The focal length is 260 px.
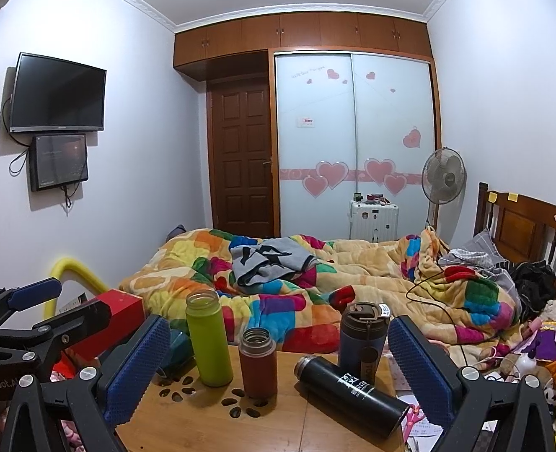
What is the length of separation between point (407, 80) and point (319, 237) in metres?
1.735

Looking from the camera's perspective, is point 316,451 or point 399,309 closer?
point 316,451

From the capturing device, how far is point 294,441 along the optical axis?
0.933 ft

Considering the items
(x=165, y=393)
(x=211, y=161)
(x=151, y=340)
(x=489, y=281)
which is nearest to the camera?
(x=151, y=340)

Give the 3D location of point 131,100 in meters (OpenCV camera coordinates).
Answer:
(-1.136, -1.004, 1.625)

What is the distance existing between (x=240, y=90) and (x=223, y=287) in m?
2.513

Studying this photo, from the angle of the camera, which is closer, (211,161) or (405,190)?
(405,190)

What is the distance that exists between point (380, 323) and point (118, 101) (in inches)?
80.30

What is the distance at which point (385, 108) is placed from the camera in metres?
2.005

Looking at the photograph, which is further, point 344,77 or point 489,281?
point 344,77

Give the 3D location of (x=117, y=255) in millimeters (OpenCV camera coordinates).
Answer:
(-1138, 193, 1579)

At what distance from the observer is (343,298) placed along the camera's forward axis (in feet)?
2.576

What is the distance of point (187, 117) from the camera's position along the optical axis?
256.9cm

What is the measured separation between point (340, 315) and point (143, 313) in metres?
0.627

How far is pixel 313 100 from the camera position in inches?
83.22

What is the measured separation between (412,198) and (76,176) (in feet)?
8.416

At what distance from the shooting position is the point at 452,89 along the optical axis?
1.563 metres

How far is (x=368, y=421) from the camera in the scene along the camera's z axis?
278mm

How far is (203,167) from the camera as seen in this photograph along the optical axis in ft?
9.760

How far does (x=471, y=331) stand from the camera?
598 millimetres

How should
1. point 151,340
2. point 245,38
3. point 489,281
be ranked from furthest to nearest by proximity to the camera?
point 245,38, point 489,281, point 151,340

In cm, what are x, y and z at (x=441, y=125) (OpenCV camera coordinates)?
(149.0, -94.6, 190.5)

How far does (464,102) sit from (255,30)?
6.304ft
